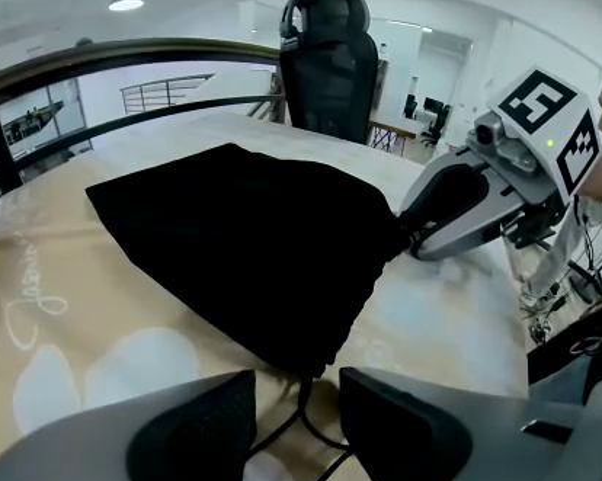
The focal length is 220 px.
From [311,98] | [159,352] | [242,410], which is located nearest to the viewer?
[242,410]

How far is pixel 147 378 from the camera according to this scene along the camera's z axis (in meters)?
0.087

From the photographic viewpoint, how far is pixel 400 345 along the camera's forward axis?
122 mm

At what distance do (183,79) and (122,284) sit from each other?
17.143 feet

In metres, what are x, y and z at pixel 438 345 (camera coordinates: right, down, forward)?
(0.093, 0.068, 0.124)

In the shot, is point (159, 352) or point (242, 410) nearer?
point (242, 410)

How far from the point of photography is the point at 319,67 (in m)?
0.507

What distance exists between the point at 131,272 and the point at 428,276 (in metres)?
0.241

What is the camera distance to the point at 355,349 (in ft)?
0.385

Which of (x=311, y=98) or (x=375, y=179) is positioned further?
(x=311, y=98)

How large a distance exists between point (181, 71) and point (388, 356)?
547.3cm

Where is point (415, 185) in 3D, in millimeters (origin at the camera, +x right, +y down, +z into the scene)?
(117, -59, 213)

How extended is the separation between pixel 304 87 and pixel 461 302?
729mm

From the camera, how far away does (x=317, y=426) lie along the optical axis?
83 mm

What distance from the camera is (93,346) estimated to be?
92 millimetres

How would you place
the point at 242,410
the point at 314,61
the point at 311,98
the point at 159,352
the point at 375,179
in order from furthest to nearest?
the point at 311,98
the point at 314,61
the point at 375,179
the point at 159,352
the point at 242,410

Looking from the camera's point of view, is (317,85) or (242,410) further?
(317,85)

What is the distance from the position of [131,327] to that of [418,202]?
250 mm

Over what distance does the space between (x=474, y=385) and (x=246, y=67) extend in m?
4.439

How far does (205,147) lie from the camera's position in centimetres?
37.5

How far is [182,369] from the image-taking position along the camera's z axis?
9.5 centimetres

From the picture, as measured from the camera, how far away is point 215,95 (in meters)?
2.184

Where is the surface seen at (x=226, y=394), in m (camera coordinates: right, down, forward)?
(-0.026, 0.053, 0.062)
